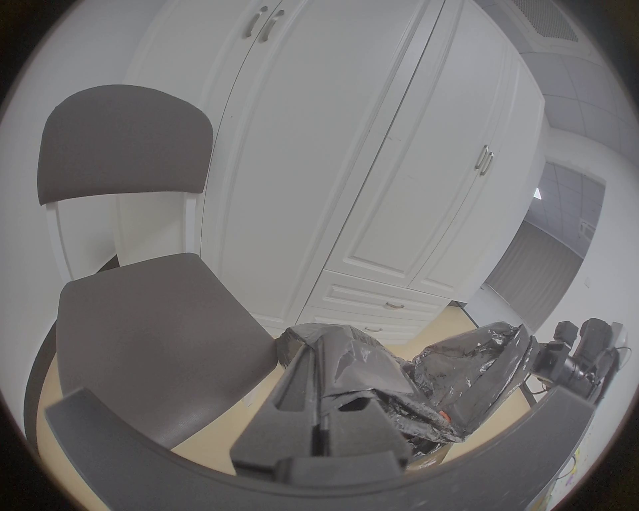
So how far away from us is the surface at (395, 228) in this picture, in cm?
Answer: About 53.2 centimeters
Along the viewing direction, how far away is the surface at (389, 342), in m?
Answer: About 0.950 meters
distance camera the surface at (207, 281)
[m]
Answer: About 0.354 meters
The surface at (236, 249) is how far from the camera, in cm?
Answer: About 49.6 centimeters
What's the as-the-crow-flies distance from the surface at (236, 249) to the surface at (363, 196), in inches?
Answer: About 16.0 inches
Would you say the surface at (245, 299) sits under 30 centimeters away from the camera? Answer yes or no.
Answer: No
